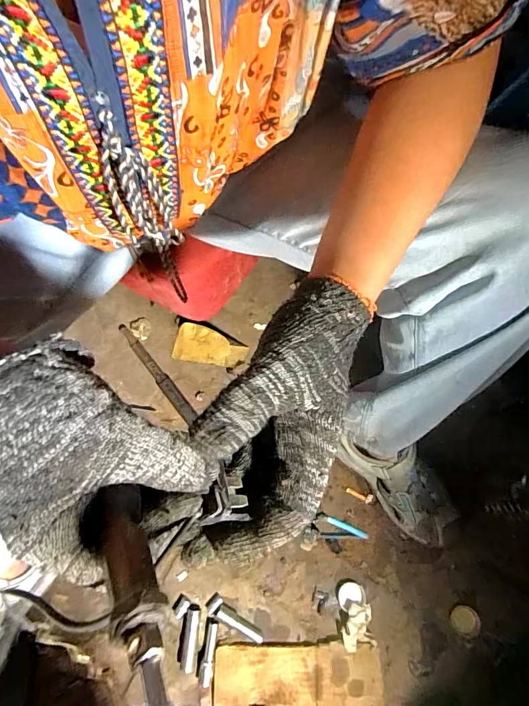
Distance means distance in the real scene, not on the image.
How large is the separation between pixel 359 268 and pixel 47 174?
208mm

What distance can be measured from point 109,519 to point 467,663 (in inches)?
26.63

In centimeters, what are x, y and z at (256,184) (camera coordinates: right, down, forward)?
(-0.9, -17.8, 40.4)

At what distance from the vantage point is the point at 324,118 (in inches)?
14.19

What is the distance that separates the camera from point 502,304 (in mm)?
310

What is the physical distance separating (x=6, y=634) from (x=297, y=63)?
73.0 cm

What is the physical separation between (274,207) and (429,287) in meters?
0.17

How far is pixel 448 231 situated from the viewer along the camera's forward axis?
294 millimetres

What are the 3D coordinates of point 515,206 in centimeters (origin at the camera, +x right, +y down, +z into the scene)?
(18.0, -10.5, 27.4)

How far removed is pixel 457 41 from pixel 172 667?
789 mm

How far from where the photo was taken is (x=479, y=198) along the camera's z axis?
281 millimetres

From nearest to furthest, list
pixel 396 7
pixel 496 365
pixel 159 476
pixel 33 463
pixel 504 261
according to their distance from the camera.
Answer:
1. pixel 33 463
2. pixel 159 476
3. pixel 396 7
4. pixel 504 261
5. pixel 496 365

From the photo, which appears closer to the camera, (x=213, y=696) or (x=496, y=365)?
(x=496, y=365)

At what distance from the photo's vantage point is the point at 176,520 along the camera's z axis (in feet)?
0.61

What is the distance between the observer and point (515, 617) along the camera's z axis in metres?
0.59

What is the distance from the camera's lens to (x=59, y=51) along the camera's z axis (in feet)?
0.58

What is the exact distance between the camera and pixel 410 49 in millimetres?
257

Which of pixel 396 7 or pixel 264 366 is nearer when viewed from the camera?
pixel 264 366

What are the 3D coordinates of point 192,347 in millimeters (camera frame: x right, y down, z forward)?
(-137, -11, 728)

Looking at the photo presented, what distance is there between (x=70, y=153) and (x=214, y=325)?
0.51 metres

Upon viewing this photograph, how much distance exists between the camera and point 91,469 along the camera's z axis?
171 mm

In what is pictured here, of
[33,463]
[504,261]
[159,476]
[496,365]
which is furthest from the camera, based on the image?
[496,365]

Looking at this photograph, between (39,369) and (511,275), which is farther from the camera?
(511,275)
